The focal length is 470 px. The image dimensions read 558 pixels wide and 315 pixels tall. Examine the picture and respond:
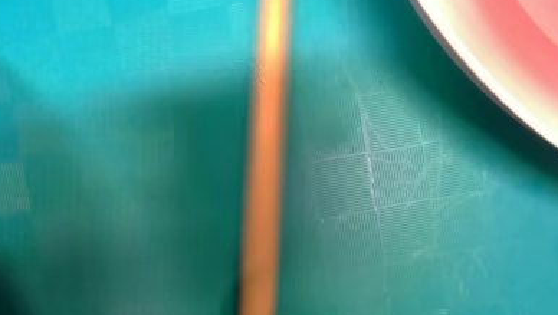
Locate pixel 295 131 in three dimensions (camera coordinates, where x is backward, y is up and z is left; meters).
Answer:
(-0.105, 0.006, -0.004)

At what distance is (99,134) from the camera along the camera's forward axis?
0.103 metres

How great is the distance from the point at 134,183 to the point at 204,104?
0.024m

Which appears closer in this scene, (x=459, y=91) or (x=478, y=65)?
(x=478, y=65)

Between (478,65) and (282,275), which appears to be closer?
(478,65)

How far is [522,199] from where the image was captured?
0.107 meters

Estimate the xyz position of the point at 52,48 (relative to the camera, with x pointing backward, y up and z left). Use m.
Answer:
(-0.104, 0.024, 0.051)

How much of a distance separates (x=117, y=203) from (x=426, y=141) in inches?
2.78

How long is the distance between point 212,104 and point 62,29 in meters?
0.037

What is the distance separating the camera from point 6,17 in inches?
4.07

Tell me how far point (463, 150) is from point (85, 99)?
8.5 centimetres

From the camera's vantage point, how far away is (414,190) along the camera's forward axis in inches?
4.16

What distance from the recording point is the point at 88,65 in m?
0.104

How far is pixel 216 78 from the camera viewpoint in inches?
4.13

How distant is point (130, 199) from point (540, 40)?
0.306 ft

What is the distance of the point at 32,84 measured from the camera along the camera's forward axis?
10.3 cm

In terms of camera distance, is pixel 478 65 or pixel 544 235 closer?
pixel 478 65

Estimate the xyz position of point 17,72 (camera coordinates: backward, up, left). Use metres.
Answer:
(-0.103, 0.019, 0.058)

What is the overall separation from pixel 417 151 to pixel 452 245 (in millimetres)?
23

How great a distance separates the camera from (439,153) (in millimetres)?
106

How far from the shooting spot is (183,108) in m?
0.104
